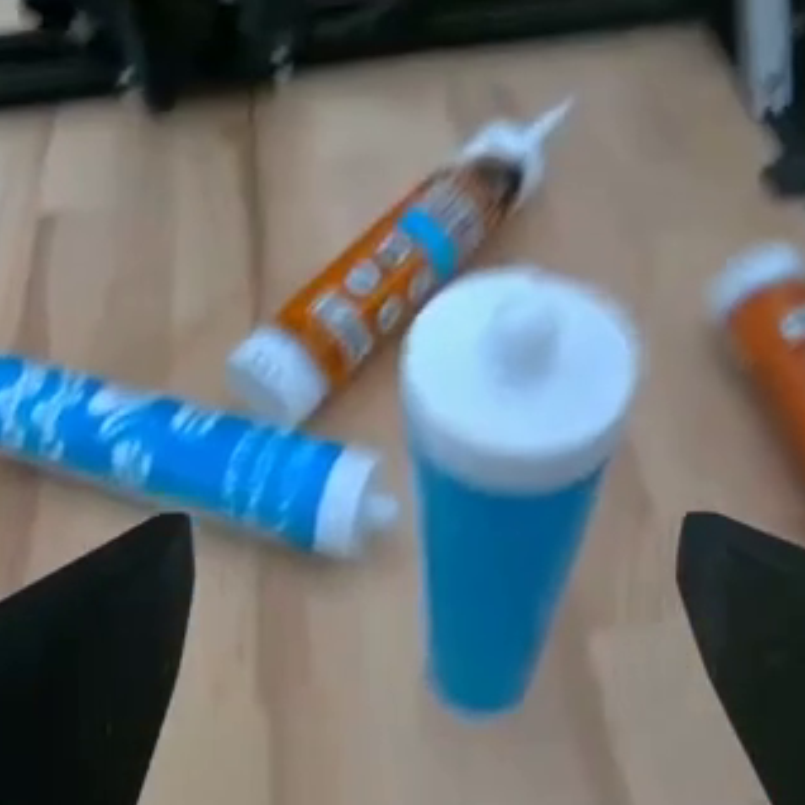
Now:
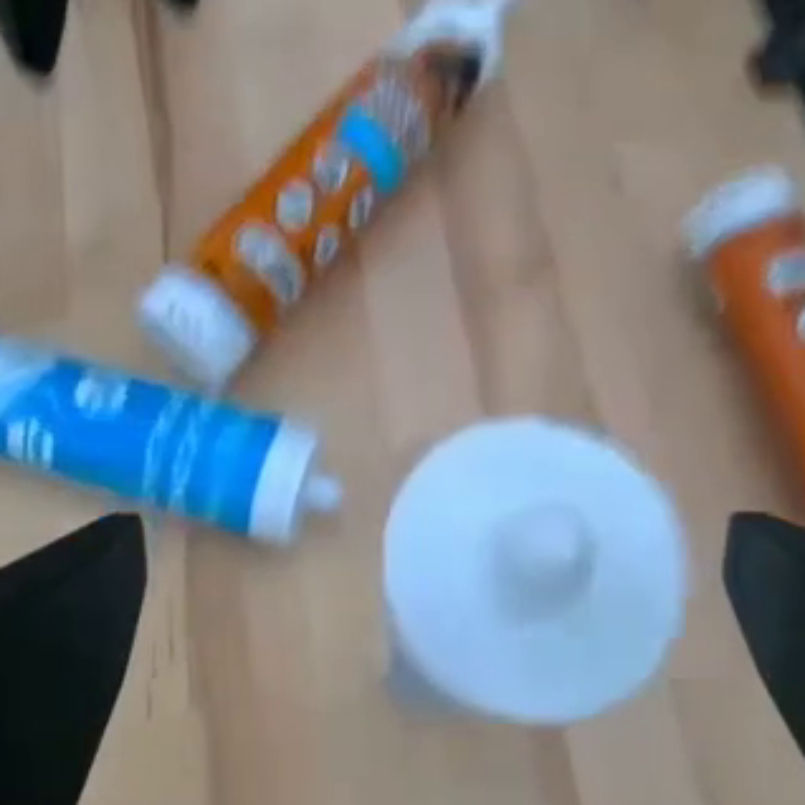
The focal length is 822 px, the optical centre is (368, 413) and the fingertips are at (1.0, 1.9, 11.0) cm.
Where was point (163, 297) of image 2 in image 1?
[250, 349]
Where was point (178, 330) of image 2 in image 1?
[261, 373]
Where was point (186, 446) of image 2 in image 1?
[261, 465]
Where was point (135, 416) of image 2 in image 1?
[220, 439]
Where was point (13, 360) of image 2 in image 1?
[125, 395]
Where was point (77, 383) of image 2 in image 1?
[174, 414]
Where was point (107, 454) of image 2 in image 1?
[194, 472]
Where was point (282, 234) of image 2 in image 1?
[351, 298]
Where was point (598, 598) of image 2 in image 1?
[565, 362]
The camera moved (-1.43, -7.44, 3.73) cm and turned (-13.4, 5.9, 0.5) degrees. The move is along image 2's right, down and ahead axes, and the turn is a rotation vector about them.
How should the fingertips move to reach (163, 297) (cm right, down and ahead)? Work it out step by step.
Match in image 1: (250, 349)
Lens distortion: small
Corrected for the turn = (250, 349) rotated by (13.4, -5.9, -0.5) degrees = (152, 146)
Parallax in y = 146 - 297 = -151 px
Pixels from centre = 146 - 413 = -267 px
Depth = (focal length * move down - pixels from centre * move ahead) / parallax = (822 * (-7.44) - (-267) * 3.73) / (-151) = (-6115.68 - (-995.91)) / (-151) = -5119.77 / (-151) = 33.9 cm
Right of the camera = (x - centre x) * depth / focal length = (163 - 368) * 33.9 / 822 = -8.5 cm
Down from the camera = (y - centre y) * depth / focal length = (297 - 413) * 33.9 / 822 = -4.8 cm
Offset = (right, down, depth) - fingertips = (-8.5, -4.8, 33.9) - (1.0, 1.9, 11.0) = (-9.5, -6.7, 22.9) cm
Between the fingers? no
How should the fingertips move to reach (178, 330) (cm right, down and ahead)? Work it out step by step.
Match in image 1: (261, 373)
Lens distortion: small
Corrected for the turn = (261, 373) rotated by (13.4, -5.9, -0.5) degrees = (166, 173)
Parallax in y = 173 - 330 = -157 px
Pixels from centre = 173 - 413 = -240 px
Depth = (focal length * move down - pixels from centre * move ahead) / parallax = (822 * (-7.44) - (-240) * 3.73) / (-157) = (-6115.68 - (-895.2)) / (-157) = -5220.48 / (-157) = 33.3 cm
Right of the camera = (x - centre x) * depth / focal length = (178 - 368) * 33.3 / 822 = -7.7 cm
Down from the camera = (y - centre y) * depth / focal length = (330 - 413) * 33.3 / 822 = -3.4 cm
Offset = (right, down, depth) - fingertips = (-7.7, -3.4, 33.3) - (1.0, 1.9, 11.0) = (-8.7, -5.3, 22.3) cm
Between the fingers? no
